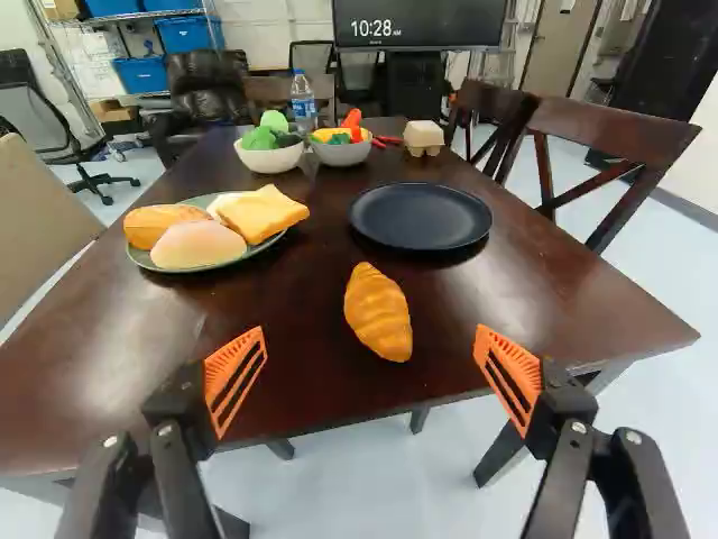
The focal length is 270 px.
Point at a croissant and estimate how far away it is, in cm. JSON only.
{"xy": [378, 313], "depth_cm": 27.0}
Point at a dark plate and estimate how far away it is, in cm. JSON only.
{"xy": [421, 217], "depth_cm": 49.3}
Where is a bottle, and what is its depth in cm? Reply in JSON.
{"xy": [304, 103], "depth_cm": 63.9}
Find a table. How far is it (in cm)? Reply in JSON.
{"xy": [304, 383], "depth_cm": 25.6}
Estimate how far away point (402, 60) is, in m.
3.012
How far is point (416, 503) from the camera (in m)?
0.736
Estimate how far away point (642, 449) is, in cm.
9.3
